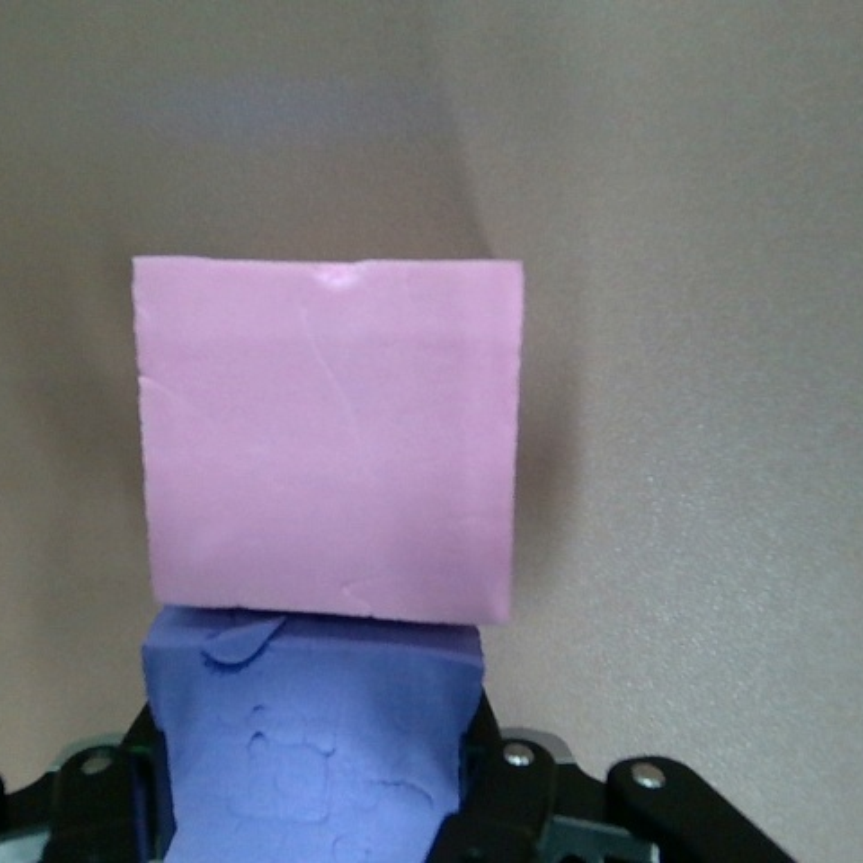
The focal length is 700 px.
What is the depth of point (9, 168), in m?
0.183
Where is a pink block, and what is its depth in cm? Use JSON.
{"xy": [329, 441], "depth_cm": 11.4}
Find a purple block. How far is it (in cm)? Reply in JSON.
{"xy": [320, 736], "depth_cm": 12.4}
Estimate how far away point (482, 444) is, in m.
0.112
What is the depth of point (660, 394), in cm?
16.0
